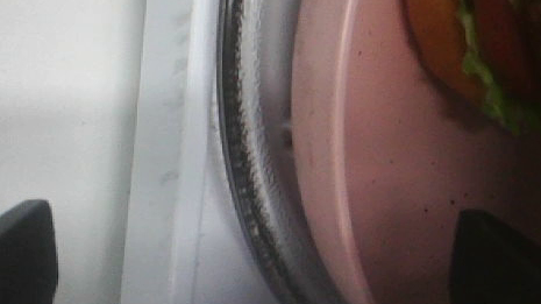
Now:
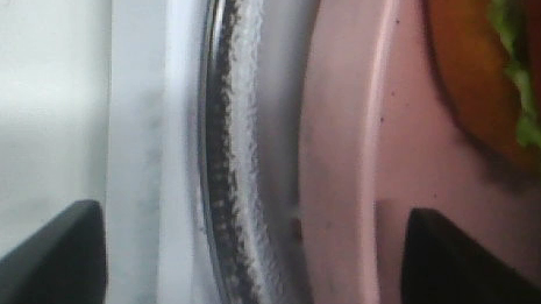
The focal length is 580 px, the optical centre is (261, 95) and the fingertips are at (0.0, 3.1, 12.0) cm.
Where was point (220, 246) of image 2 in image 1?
[228, 135]
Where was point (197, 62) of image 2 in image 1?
out of view
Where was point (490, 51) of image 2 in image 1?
out of view
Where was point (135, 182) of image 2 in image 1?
[164, 86]
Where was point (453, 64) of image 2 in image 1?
[418, 10]
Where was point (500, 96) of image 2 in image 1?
[452, 35]
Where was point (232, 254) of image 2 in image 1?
[236, 142]
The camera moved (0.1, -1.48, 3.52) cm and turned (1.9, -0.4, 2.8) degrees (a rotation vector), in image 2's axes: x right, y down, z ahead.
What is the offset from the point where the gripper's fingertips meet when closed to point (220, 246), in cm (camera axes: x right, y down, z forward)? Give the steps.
Same point in image 1: (228, 135)
Lens distortion: small
With the camera's turn undone = (228, 135) rotated by (-1.9, 0.4, -2.8) degrees = (234, 156)
Shift in y = 156 - 246 = -90 px
Pixels from centre = 156 - 95 = 61 px
Depth = (focal length * move down - pixels from centre * move ahead) / shift = (580 * (-1.48) - 61 * 3.52) / (-90) = (-858.4 - 214.72) / (-90) = -1073.12 / (-90) = 11.9 cm
Right of the camera = (x - centre x) * depth / focal length = (220 - 261) * 11.9 / 580 = -0.8 cm
Down from the camera = (y - centre y) * depth / focal length = (246 - 95) * 11.9 / 580 = 3.1 cm
Offset = (right, down, depth) - fingertips = (-0.8, 3.1, 11.9) - (0.0, 3.1, 12.0) = (-0.8, 0.0, -0.1) cm
Would closing now pinch that exact spot? yes
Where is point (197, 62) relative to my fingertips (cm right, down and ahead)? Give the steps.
Same point in image 1: out of view, so can't triangulate
Depth: about 11.7 cm
Right of the camera = (x - centre x) * depth / focal length = (197 - 261) * 11.7 / 580 = -1.3 cm
Down from the camera = (y - centre y) * depth / focal length = (62 - 95) * 11.7 / 580 = -0.7 cm
Offset = (right, down, depth) - fingertips = (-1.3, -0.7, 11.7) - (0.0, 3.1, 12.0) = (-1.3, -3.8, -0.3) cm
Would closing now pinch that exact spot? no
